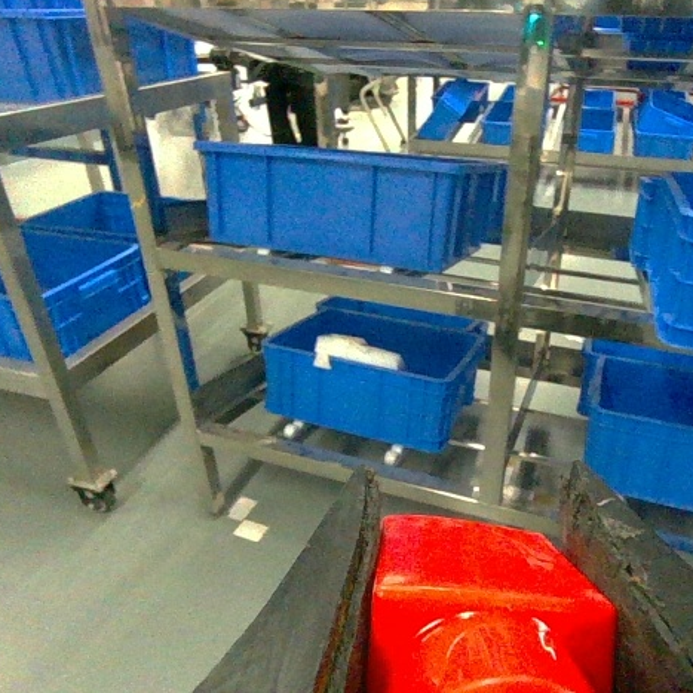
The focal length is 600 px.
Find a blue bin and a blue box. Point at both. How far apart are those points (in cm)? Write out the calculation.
Blue bin: pixel (410, 407), depth ~ 120.6 cm
Blue box: pixel (383, 209), depth ~ 95.9 cm
Difference in the image plane ~ 34.3 cm
Depth difference = 120.6 - 95.9 = 24.7 cm
Straight-line distance = sqrt(difference in the image plane**2 + depth difference**2) = sqrt(34.3**2 + 24.7**2) = 42.3 cm
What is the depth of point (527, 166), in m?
0.78
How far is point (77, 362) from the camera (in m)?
1.28
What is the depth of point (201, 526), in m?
1.41
